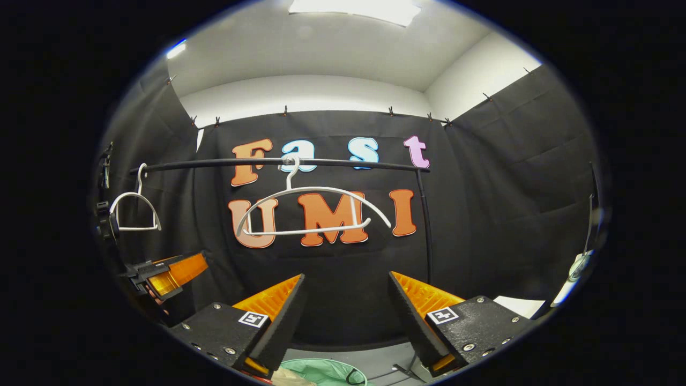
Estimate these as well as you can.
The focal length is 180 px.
Operator: Could you tell me how far apart the point at (201,234) and the point at (237,239) really are, in mm? Leave out the unit.
Robot: 244
Operator: Give an estimate of the distance between the black metal rail seen at (278,161) and the point at (447,124). Give it in mm. Leave out the unit. Don't guess: give N/A if it isn't shown.
Robot: 1612
Operator: Give me the depth of the point at (410,190). Give it in mm. Leave out the unit.
Robot: 1032
